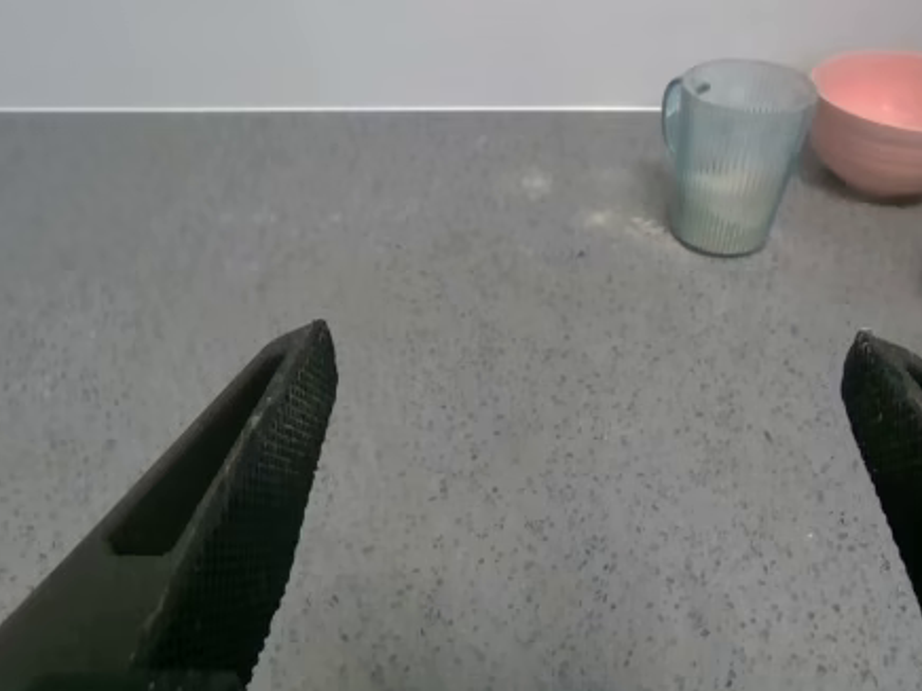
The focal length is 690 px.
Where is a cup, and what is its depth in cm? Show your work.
Pixel: (741, 187)
Endpoints: (694, 248), (751, 62)
Span in pixels = √((751 - 694)² + (248 - 62)²) = 195 px
Actual span ≈ 13.3 cm
Distance = focal length · actual span / span in pixels = 690 · 13.3 / 195 = 47.1 cm
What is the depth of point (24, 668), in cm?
6.2
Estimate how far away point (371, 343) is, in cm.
41.9
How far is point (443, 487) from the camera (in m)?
0.343
